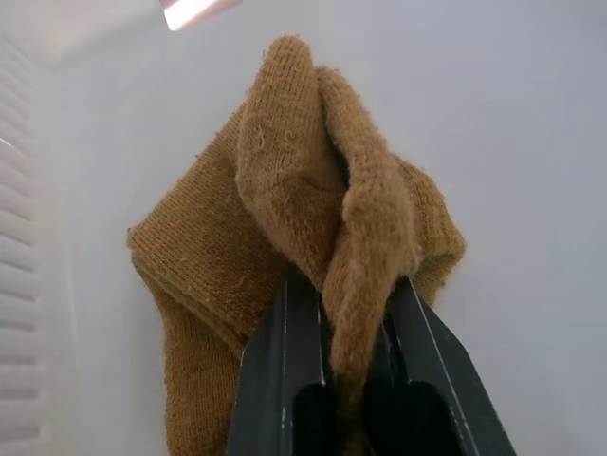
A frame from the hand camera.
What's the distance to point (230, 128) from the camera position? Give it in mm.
94mm

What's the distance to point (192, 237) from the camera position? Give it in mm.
90mm

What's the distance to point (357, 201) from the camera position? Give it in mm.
61mm

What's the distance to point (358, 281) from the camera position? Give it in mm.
60mm

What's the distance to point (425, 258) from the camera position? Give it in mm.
89mm

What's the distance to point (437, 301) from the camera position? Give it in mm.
99mm

